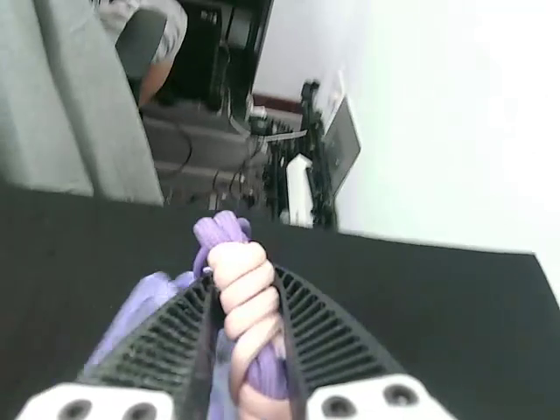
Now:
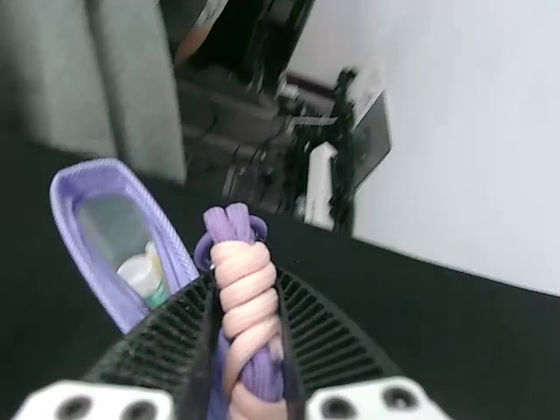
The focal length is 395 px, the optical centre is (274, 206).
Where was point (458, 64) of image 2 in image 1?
[407, 60]
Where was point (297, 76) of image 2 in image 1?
[264, 96]
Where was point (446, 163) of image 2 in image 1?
[412, 152]
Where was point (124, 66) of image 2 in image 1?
[89, 109]
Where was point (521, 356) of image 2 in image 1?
[501, 313]
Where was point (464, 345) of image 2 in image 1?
[445, 311]
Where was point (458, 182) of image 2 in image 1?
[425, 168]
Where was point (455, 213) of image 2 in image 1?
[428, 198]
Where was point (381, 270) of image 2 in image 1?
[358, 255]
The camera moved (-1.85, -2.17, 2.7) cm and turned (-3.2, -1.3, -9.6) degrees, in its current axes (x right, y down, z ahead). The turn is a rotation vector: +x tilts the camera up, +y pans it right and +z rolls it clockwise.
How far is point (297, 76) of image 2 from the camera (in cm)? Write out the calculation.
In image 1: (264, 96)
Lens distortion: small
Without the rotation = (264, 96) rotated by (3.2, 1.3, 9.6) degrees = (294, 73)
Parallax in x = 294 - 297 = -3 px, too small to triangulate
Depth by eye ~ 180.4 cm
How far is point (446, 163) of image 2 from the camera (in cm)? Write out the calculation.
In image 1: (412, 152)
Lens distortion: small
Without the rotation = (412, 152) rotated by (3.2, 1.3, 9.6) degrees = (432, 154)
Parallax in x = 432 - 446 = -14 px
Pixels from centre = 432 - 274 = 158 px
Depth = (focal length * move right - pixels from centre * move ahead) / parallax = (395 * (-1.85) - 158 * 2.7) / (-14) = (-730.75 - 426.6) / (-14) = -1157.35 / (-14) = 82.7 cm
